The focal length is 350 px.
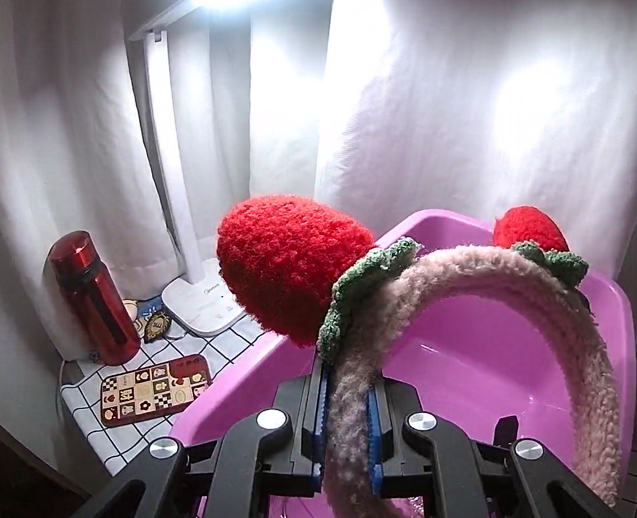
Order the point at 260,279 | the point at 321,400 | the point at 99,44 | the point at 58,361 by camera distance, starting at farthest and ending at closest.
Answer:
the point at 58,361 > the point at 99,44 > the point at 260,279 > the point at 321,400

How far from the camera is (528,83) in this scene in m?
0.260

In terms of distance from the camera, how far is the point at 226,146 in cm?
52.7

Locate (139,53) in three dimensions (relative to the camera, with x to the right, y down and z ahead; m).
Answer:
(-0.220, -0.246, 0.327)

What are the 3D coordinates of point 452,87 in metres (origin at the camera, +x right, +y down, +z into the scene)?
(0.137, -0.183, 0.318)

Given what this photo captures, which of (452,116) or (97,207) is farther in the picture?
(97,207)

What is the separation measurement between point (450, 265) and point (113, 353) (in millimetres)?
457

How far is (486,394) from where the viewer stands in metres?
0.368

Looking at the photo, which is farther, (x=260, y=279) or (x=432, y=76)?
(x=432, y=76)

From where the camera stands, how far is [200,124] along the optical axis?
0.443 meters

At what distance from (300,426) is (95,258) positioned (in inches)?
15.44

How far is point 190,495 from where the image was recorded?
63mm

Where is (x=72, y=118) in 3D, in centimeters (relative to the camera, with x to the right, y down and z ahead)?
(-31.7, -17.8, 33.8)

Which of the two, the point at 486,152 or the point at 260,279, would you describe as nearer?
the point at 260,279

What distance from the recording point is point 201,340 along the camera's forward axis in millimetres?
458

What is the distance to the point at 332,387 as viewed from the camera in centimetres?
9.8

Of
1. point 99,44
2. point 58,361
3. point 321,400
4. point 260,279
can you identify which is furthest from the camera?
point 58,361

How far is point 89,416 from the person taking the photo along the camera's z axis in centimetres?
34.7

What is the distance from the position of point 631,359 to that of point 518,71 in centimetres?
28.5

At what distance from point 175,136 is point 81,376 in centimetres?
35.9

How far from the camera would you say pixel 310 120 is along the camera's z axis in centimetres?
45.9

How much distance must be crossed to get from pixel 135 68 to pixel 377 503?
1.527 ft
